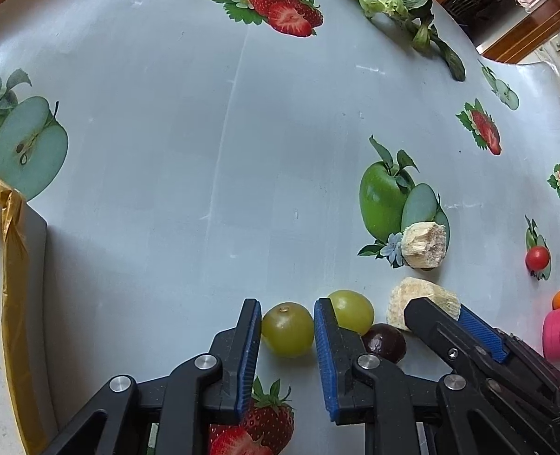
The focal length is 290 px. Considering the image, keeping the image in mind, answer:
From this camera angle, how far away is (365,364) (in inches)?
2.96

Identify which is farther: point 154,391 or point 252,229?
point 252,229

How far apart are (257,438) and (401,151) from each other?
7.72 inches

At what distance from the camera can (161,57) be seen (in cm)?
12.7

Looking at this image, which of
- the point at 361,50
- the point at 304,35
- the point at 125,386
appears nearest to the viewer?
the point at 125,386

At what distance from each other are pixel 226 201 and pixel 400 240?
4.29 inches

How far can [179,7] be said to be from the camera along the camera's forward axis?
130mm

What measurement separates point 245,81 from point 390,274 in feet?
0.460

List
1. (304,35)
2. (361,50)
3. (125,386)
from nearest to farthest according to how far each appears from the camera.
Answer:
(125,386) < (304,35) < (361,50)

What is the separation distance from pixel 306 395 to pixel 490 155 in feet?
0.959

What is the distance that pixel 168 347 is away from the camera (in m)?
0.112

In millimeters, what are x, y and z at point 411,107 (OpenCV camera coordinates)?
(104, -97, 198)

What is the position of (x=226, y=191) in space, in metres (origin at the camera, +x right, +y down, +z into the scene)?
(-0.026, -0.018, 0.135)

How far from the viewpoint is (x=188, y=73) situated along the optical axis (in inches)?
5.20

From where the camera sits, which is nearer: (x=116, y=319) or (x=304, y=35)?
(x=116, y=319)

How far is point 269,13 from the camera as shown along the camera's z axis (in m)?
0.154

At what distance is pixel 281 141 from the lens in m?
0.148

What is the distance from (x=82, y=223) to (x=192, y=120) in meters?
0.074

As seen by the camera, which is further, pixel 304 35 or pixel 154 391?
pixel 304 35

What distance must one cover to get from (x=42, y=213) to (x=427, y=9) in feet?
1.168

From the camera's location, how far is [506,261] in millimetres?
212

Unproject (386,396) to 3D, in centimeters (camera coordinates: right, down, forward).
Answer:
(2.8, 4.4, 6.1)

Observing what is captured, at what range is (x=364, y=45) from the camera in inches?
7.44
